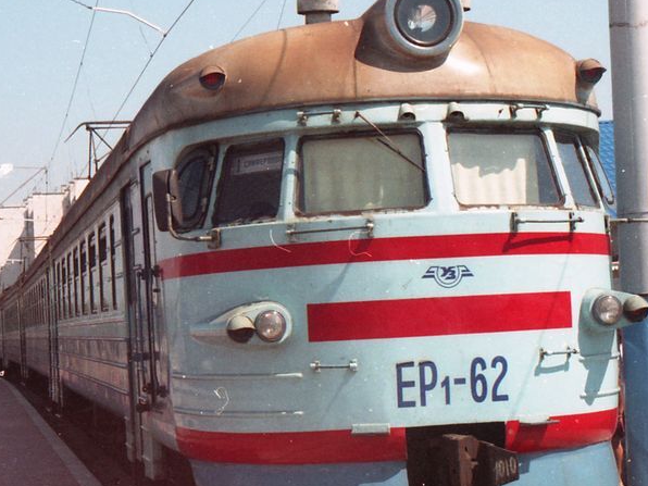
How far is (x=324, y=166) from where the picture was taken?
655cm

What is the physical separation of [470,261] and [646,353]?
305cm

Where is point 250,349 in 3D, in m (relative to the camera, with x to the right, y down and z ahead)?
(-0.40, 0.58, 6.38)

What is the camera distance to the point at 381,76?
6.57m

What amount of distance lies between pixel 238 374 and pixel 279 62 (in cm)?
177

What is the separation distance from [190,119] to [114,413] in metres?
4.51

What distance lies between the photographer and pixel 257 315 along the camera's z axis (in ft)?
20.5

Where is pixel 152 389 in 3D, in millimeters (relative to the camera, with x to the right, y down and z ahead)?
(-1147, 983, 7814)

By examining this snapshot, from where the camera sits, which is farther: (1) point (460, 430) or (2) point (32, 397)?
(2) point (32, 397)

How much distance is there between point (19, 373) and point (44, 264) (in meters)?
16.4

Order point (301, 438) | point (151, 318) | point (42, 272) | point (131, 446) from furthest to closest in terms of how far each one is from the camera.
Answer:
1. point (42, 272)
2. point (131, 446)
3. point (151, 318)
4. point (301, 438)

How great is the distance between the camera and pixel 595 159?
286 inches

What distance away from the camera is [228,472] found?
21.5 feet

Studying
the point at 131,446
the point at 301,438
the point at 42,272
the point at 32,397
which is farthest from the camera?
the point at 32,397

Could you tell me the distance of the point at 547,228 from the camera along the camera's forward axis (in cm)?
658

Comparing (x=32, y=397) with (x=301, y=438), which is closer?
(x=301, y=438)

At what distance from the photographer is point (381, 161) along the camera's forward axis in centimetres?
656

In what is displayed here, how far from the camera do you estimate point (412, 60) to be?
21.7ft

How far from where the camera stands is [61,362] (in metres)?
16.5

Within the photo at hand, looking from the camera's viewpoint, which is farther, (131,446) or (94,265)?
(94,265)

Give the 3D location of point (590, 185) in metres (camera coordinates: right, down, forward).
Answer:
(1.60, -0.34, 7.15)

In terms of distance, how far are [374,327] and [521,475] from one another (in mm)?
1130

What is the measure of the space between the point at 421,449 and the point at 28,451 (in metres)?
9.29
